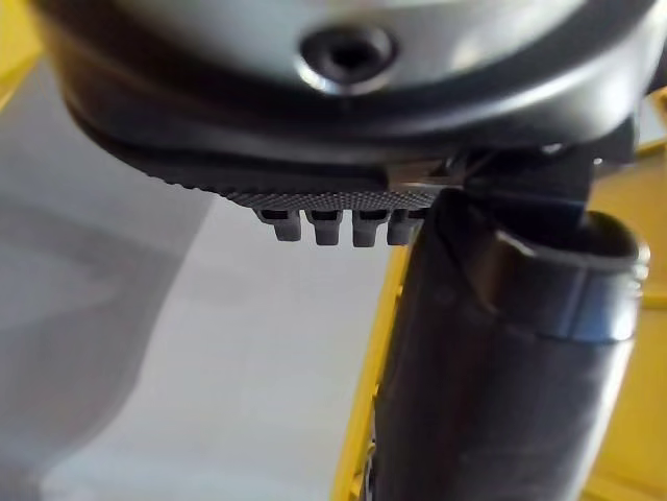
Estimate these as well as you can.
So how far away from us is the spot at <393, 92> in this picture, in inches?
1.8 in
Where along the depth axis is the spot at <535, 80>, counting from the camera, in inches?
1.7 in
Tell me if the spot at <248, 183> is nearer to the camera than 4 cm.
no
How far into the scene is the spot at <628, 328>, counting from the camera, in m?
0.045 m
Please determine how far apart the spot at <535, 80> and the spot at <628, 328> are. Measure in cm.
3.8 cm
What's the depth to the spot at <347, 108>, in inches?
1.8 in
